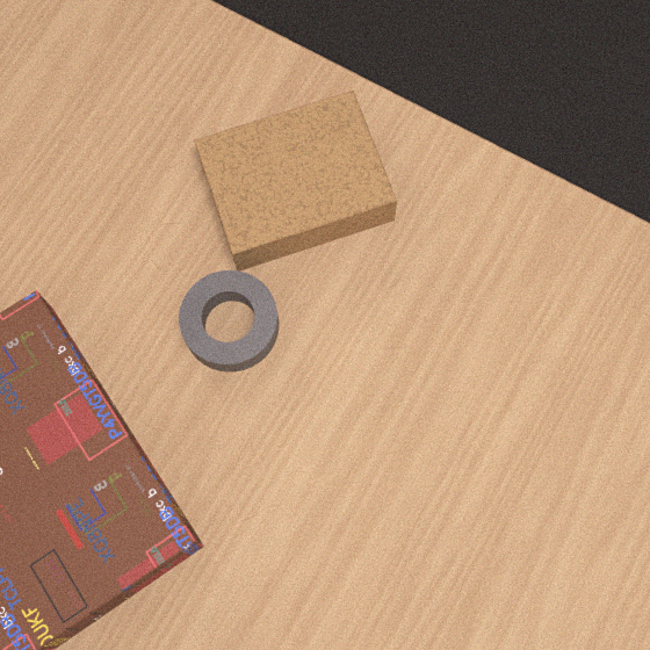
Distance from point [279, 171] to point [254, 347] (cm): 11 cm
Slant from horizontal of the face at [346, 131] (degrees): 0 deg
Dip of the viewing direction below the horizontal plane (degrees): 73 deg
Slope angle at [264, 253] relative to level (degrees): 90 deg
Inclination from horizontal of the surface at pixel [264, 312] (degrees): 0 deg
